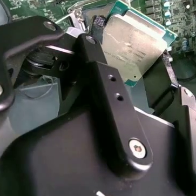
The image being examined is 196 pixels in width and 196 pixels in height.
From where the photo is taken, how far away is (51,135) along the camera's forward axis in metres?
0.065

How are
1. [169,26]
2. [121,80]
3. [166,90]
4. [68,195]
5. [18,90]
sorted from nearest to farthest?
1. [68,195]
2. [121,80]
3. [166,90]
4. [169,26]
5. [18,90]

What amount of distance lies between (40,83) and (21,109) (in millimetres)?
67

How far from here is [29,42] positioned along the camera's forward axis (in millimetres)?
89

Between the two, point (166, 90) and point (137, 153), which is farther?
point (166, 90)

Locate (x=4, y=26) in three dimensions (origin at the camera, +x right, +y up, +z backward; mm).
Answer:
(-39, 30, -89)

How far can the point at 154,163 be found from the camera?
0.075 meters

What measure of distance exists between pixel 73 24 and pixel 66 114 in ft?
0.921

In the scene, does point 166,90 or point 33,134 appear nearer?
point 33,134

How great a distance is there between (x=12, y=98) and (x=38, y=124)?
274 mm

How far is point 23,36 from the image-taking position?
0.089 m

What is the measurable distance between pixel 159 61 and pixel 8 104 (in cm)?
11.1

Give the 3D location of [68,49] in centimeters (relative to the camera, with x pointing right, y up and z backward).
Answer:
(-1.5, 2.4, -10.8)

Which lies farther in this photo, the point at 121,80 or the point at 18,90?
the point at 18,90

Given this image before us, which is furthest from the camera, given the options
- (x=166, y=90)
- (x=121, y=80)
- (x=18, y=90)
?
(x=18, y=90)

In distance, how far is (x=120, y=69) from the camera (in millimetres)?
156

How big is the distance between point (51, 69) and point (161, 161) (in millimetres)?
67

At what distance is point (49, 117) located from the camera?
13.22 inches

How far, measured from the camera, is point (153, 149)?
8.0 centimetres

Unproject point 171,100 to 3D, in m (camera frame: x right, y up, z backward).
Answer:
(0.044, -0.001, -0.126)

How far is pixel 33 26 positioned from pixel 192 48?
0.303m

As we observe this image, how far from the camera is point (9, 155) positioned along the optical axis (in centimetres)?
5.9

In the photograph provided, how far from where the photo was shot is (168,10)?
11.52 inches
